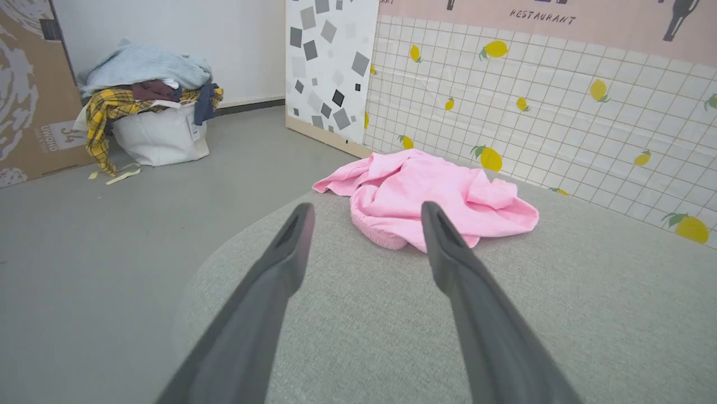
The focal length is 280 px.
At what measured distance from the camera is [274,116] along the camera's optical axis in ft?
6.054

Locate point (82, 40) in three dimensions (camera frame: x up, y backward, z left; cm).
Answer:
(65.3, -113.4, 118.7)

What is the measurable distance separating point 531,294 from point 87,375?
0.782 m

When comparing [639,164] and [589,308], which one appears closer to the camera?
[589,308]

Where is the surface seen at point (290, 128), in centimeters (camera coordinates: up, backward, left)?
(38.0, -166.0, 39.3)

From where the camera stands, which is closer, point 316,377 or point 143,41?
point 316,377

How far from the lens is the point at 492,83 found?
2.973ft

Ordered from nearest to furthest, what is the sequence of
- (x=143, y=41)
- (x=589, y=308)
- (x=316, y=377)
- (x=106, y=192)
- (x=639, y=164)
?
(x=316, y=377) → (x=589, y=308) → (x=639, y=164) → (x=106, y=192) → (x=143, y=41)

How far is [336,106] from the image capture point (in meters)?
1.340

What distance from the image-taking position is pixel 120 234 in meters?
0.838

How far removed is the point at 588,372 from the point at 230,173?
4.081 ft

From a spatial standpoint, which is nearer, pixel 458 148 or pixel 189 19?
pixel 458 148

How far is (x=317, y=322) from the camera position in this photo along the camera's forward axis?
23.2 cm

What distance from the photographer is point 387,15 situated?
103.1 centimetres

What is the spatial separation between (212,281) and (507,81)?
987mm

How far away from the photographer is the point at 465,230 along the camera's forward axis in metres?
0.309

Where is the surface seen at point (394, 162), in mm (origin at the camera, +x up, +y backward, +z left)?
(43, -409, -57)

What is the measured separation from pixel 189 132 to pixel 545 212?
50.60 inches

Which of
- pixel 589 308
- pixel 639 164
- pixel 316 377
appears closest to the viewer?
pixel 316 377

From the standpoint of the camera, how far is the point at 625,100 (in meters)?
0.721

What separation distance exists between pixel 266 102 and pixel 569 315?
2.023 meters

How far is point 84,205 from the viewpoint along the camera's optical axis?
3.069ft

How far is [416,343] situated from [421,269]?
81mm
